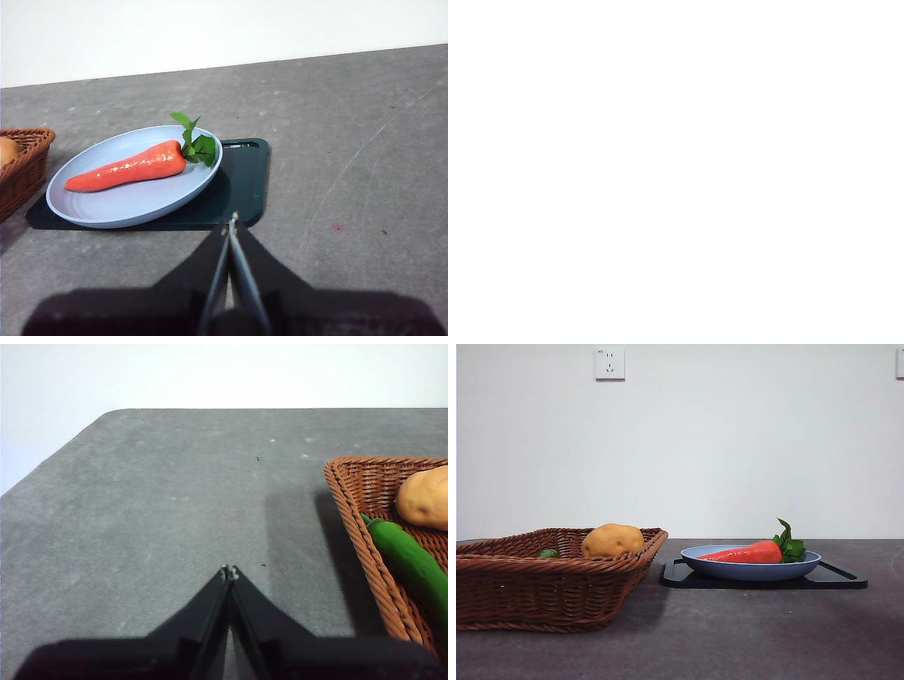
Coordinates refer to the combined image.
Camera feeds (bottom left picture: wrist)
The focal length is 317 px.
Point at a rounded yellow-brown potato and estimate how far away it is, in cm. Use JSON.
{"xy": [424, 499], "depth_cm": 30.5}
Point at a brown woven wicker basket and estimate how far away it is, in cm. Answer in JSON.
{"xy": [363, 540], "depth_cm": 23.8}
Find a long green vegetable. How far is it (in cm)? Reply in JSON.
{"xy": [412, 568], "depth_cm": 25.3}
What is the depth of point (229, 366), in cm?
67.9
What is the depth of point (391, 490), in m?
0.360
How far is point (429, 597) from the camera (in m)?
0.240
